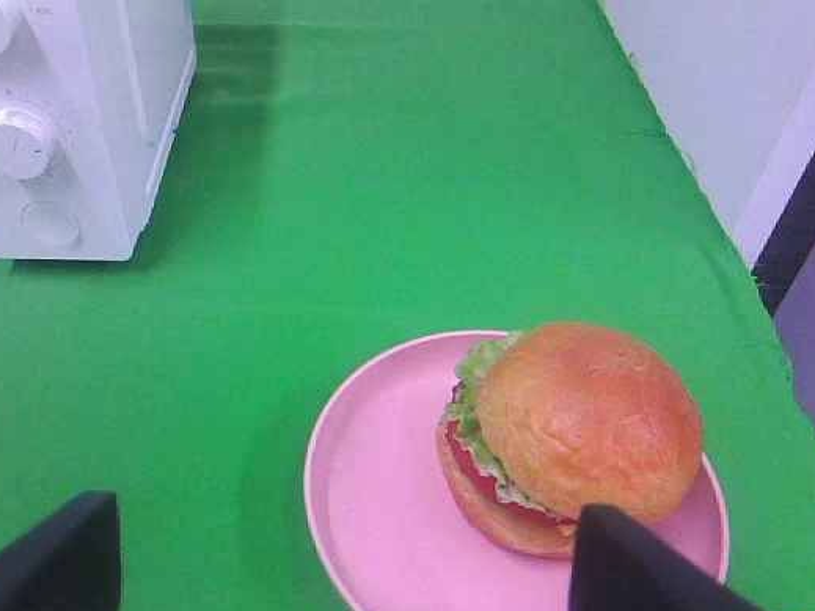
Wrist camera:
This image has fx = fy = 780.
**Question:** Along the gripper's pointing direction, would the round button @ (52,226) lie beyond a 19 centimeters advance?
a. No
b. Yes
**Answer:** b.

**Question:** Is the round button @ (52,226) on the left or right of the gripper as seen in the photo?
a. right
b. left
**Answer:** b.

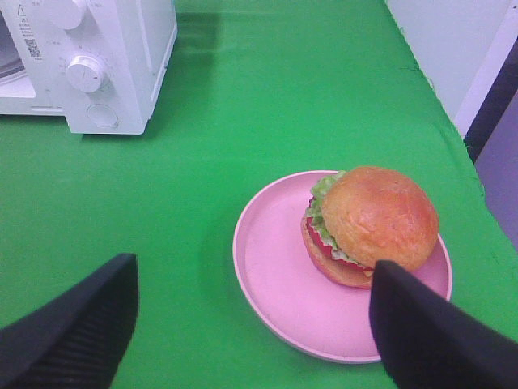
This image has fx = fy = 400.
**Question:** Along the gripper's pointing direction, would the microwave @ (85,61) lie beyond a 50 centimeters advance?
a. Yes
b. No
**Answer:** b.

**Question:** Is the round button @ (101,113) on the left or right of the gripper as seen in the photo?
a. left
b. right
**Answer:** a.

